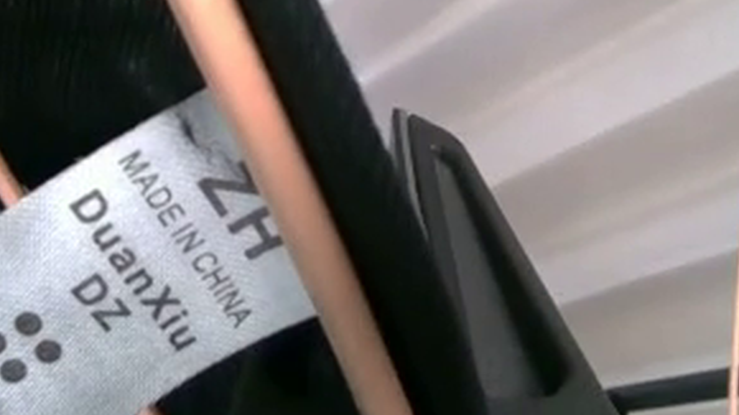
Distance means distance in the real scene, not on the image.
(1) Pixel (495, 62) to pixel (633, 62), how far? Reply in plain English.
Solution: About 22.7 centimetres apart.
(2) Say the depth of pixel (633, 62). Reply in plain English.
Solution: Roughly 112.7 centimetres from the viewpoint.
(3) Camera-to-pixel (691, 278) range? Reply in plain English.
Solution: I'd say 111.5 centimetres.
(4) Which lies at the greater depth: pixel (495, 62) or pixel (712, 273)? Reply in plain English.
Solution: I think pixel (495, 62).
